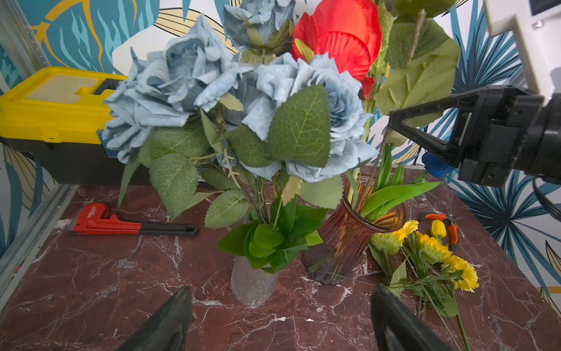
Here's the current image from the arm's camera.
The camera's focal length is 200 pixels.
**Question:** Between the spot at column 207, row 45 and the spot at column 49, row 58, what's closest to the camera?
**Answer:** spot at column 207, row 45

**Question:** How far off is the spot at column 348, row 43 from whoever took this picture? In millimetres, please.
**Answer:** 178

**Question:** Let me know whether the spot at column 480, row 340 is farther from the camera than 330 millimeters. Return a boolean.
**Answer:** True

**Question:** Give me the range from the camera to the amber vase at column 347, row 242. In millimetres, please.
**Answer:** 334

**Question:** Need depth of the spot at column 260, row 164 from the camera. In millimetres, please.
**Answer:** 149

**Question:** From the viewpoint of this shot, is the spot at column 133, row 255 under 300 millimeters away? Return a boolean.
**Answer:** False

